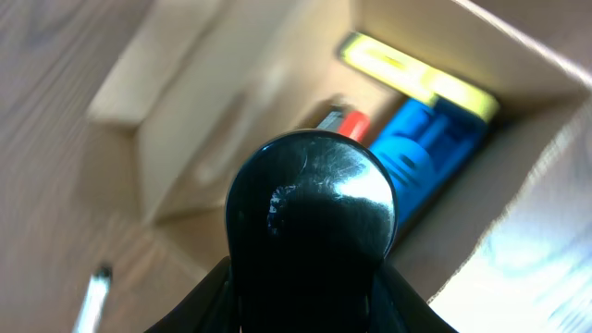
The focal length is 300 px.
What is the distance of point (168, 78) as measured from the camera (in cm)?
27.1

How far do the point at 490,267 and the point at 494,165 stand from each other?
9.8 centimetres

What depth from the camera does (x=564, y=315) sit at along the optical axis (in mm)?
214

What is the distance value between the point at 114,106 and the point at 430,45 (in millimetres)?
253

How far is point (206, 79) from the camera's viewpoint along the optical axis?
0.268 meters

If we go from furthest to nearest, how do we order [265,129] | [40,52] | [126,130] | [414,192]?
[40,52]
[126,130]
[265,129]
[414,192]

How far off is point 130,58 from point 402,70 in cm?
21.7

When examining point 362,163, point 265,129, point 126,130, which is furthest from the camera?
point 126,130

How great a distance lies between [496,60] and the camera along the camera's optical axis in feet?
0.501

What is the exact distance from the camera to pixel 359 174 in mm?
79

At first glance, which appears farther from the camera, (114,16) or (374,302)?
(114,16)

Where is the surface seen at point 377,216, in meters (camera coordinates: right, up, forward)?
(0.021, -0.013, 0.079)

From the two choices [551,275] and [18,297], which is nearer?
[551,275]

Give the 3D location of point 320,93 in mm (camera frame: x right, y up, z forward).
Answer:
(18, 61, 249)

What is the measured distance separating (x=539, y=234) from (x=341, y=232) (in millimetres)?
218

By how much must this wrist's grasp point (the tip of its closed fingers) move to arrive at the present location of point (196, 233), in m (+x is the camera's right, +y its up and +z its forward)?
(-0.090, -0.025, 0.172)

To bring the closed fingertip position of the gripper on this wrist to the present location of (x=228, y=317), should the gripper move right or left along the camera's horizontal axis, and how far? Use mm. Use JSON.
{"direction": "left", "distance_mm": 17}

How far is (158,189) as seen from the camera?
275 mm

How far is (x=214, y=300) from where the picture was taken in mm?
69

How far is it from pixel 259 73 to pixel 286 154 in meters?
0.199

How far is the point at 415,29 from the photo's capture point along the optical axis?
0.583 feet

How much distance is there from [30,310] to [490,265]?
426 millimetres

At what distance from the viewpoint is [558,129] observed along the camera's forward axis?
0.135m

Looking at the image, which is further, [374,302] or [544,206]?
[544,206]

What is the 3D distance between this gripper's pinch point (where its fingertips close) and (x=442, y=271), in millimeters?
87

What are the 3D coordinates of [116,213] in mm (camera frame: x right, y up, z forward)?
(-173, -44, 283)

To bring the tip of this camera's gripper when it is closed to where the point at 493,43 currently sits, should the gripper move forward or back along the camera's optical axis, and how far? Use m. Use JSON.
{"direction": "forward", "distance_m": 0.049}
